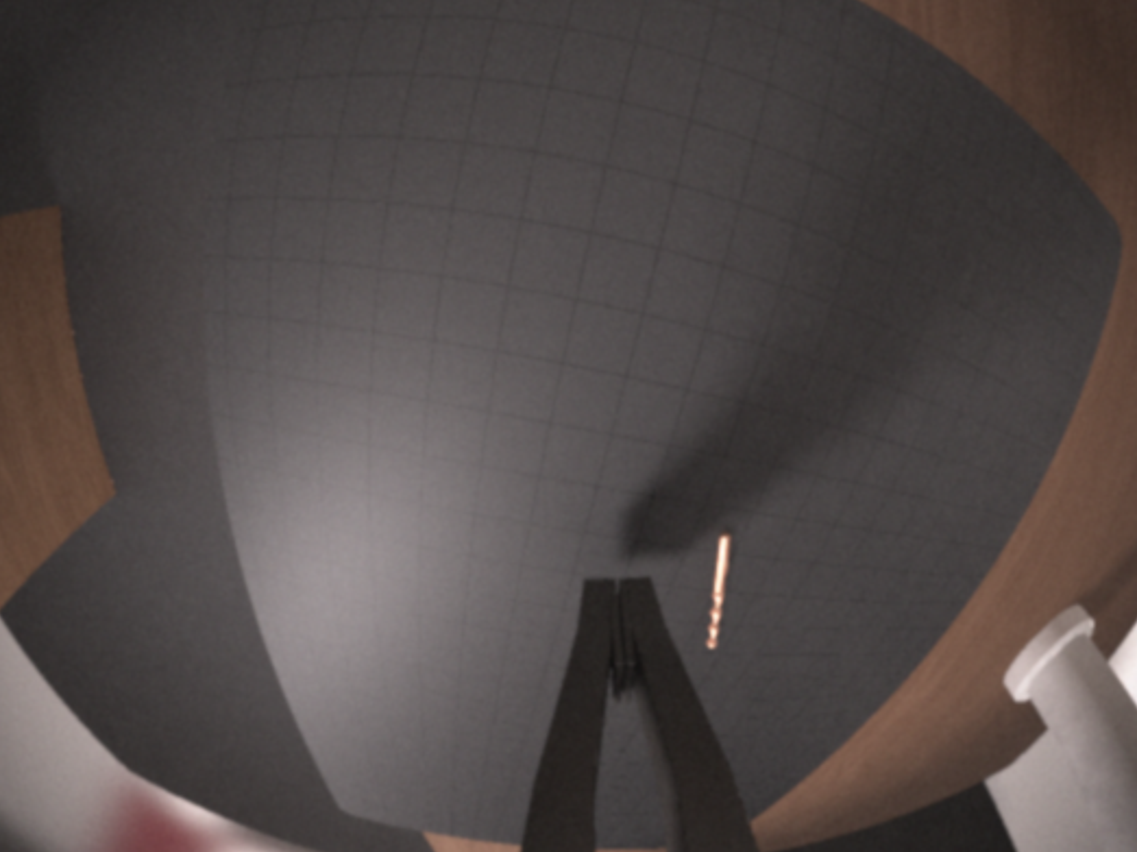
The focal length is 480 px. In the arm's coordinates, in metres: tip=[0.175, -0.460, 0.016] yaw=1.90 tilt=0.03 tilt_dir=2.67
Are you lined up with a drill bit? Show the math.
Drill bit: at (719, 585)
Going straight down, the gripper lands at: (612, 567)
Gap right in the image ≈ 0.039 m
Gap up in the image ≈ -0.008 m
Image right, in the arm's axes = (cos(yaw), sin(yaw)) = (cos(1.90), sin(1.90)) = (-0.323, 0.946)
Image up, in the arm's axes = (-sin(yaw), cos(yaw)) = (-0.946, -0.323)
Move = gap right × image right + gap up × image up = 0.039 × (-0.323, 0.946) + (-0.008) × (-0.946, -0.323) = (-0.005, 0.039) m
Goal = tip + move = (0.175, -0.460) + (-0.005, 0.039) = (0.170, -0.421) m
Distance to move = √((-0.005)² + 0.039²) = 0.039 m
Lined up (within 0.02 m)? 0.039 ≥ 0.02, so no
